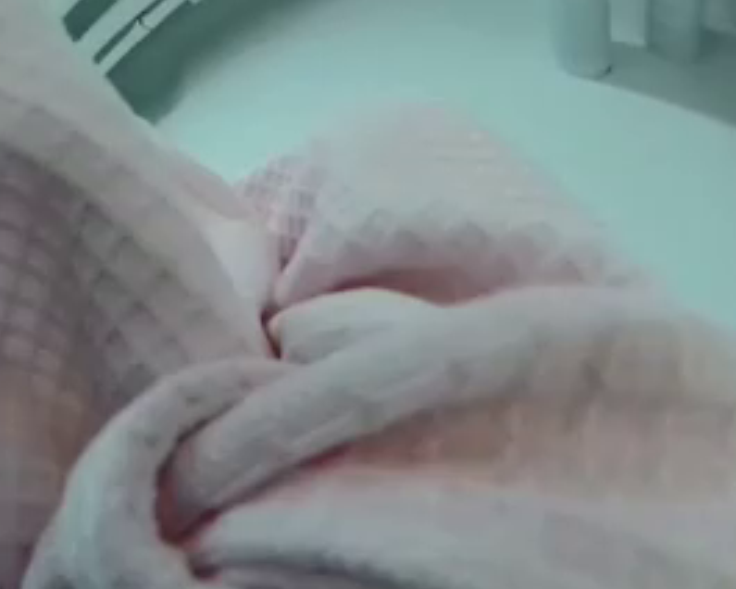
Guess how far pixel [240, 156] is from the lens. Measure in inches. 45.6 inches
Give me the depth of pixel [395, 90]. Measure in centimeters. 97.8 centimeters
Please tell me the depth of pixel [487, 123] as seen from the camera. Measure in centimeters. 83.4 centimeters
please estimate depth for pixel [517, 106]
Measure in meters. 0.816 meters
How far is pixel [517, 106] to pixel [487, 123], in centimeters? 6.3 centimeters
